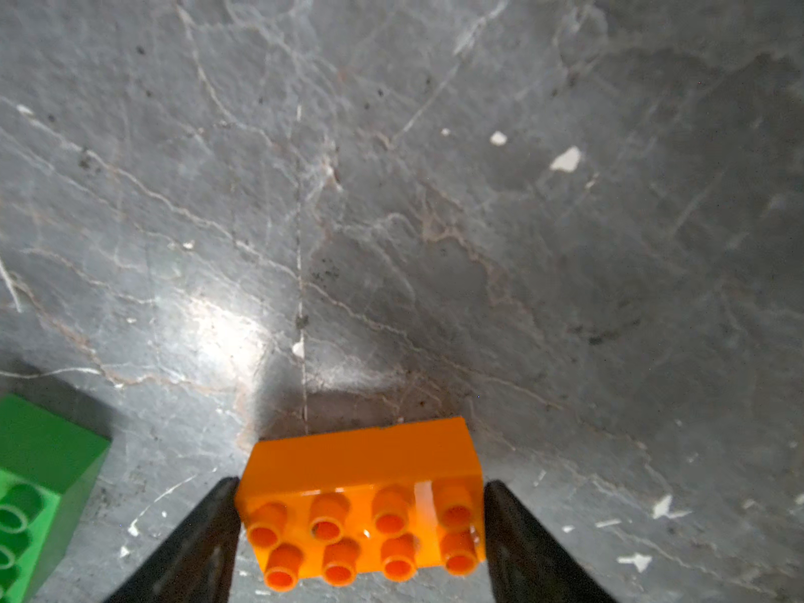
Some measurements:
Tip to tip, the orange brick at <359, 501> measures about 62 millimetres.
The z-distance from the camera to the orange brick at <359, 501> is 87 millimetres.
